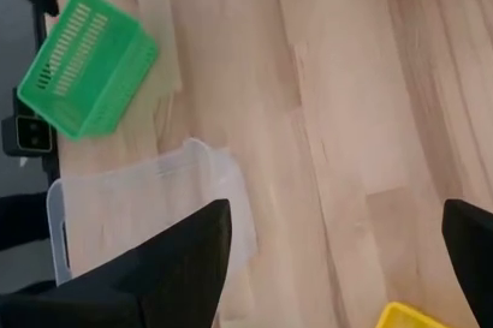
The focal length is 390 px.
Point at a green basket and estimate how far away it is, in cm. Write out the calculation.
Pixel: (96, 55)
Opposite edges: (43, 43), (133, 95)
Size in pixels = sqrt((133 - 43)^2 + (95 - 43)^2) = 104 px
Actual size: about 12.3 cm
Depth = focal length * actual size / size in pixels = 390 * 12.3 / 104 = 46.1 cm
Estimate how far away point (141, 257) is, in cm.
6.9
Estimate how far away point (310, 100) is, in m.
0.423
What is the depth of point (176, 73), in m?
0.472
